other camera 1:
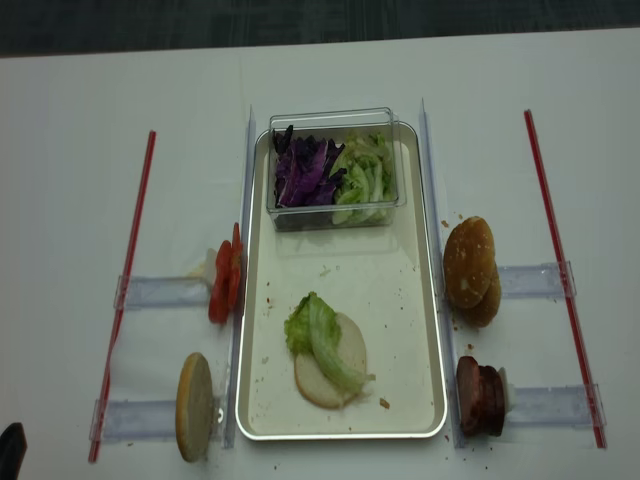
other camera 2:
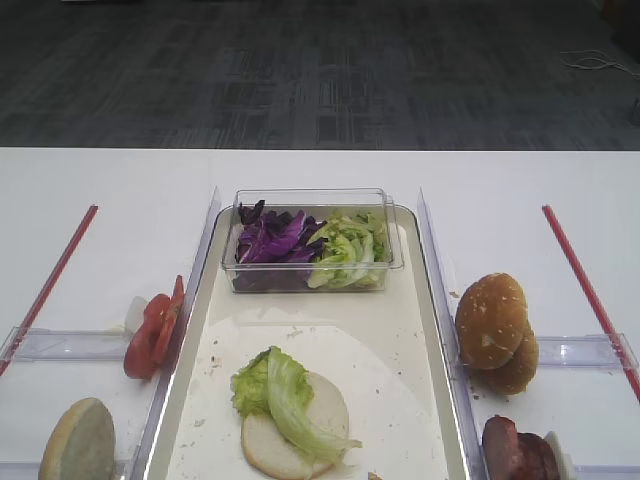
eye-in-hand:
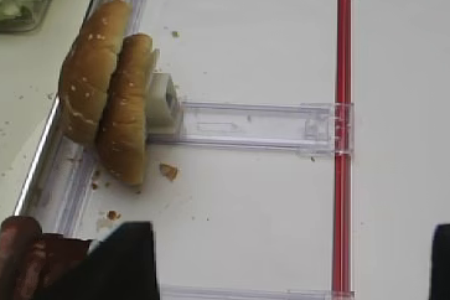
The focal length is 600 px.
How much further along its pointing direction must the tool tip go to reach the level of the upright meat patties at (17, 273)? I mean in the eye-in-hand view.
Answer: 13.4 centimetres.
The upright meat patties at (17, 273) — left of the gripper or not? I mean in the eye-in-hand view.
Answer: yes
